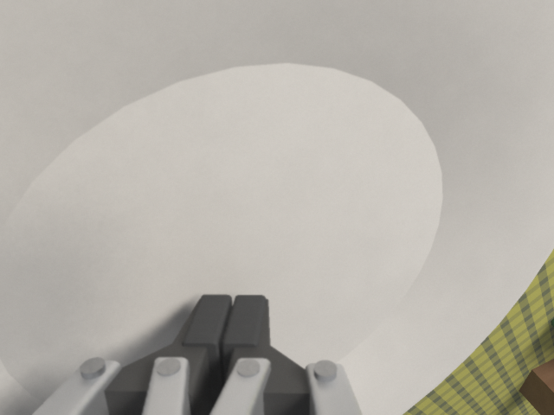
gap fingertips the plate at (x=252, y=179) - 1.7 inches
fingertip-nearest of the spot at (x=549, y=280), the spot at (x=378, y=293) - the spot at (x=378, y=293)
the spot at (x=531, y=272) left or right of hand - right
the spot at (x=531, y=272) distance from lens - 6.6 inches
